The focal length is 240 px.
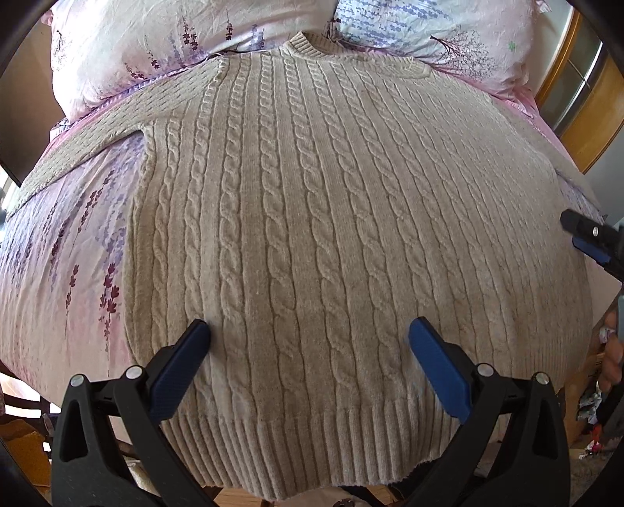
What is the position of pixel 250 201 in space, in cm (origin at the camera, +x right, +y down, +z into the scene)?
(-3.5, -3.1, 13.5)

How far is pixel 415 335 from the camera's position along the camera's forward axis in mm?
100

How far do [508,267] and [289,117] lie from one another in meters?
0.210

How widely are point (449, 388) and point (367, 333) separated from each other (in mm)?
53

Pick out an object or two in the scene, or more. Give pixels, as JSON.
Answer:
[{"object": "cream cable-knit sweater", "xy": [312, 233]}, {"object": "pink sheet", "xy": [58, 249]}]

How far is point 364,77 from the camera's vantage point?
0.218 m

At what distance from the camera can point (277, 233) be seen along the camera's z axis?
13.0cm

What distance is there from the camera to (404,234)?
0.134 meters

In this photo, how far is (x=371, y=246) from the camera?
0.430 feet

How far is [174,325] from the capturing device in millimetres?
108

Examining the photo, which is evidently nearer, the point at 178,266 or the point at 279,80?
the point at 178,266

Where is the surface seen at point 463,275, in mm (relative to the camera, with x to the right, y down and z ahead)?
(95, 13, 127)

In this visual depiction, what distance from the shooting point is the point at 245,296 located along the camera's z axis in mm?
113

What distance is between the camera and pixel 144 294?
0.111 metres

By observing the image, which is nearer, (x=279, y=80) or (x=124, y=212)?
(x=124, y=212)

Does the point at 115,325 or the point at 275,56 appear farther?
the point at 275,56

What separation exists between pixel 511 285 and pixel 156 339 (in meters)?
0.227

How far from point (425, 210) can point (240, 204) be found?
11.7 centimetres
